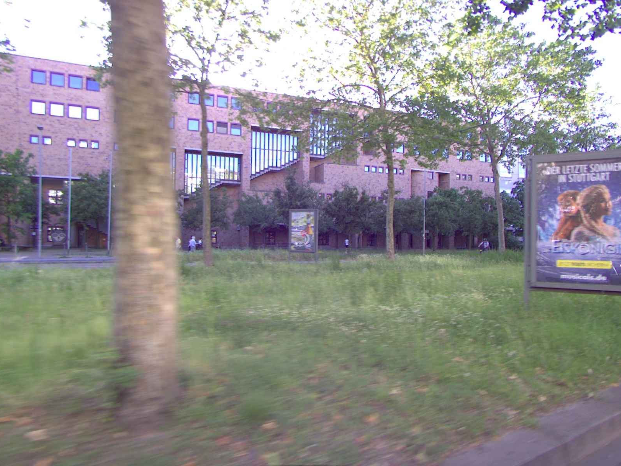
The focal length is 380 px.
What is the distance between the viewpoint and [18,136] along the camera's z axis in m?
41.9

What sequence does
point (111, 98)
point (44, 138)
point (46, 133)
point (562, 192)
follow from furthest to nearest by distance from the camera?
point (44, 138)
point (46, 133)
point (562, 192)
point (111, 98)

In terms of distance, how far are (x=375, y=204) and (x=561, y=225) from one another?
31.3 metres

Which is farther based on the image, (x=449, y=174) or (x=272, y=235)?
(x=449, y=174)

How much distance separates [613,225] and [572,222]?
0.62 metres

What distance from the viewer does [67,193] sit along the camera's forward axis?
3746 cm

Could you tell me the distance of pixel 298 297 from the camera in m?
7.59

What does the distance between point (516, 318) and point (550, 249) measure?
1337 millimetres

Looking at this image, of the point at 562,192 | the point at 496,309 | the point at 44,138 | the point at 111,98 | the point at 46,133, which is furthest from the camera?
the point at 44,138

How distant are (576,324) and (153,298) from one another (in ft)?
24.2

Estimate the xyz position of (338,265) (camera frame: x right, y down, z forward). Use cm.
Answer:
(118, 131, 1623)

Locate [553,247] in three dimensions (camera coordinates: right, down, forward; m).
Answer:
(3.60, 0.22, 5.71)

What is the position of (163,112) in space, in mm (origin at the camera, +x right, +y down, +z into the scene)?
(-977, -770, 2529)

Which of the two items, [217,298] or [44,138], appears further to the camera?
[44,138]

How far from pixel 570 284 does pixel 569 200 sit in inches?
46.5

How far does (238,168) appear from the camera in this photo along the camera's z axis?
51.6 metres

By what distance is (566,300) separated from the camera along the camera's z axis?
6.32 meters

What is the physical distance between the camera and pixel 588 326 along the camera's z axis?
482cm

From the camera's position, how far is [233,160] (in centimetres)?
5398

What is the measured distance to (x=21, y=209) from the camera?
3246 cm

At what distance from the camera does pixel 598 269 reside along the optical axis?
18.0ft

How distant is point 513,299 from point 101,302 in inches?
293
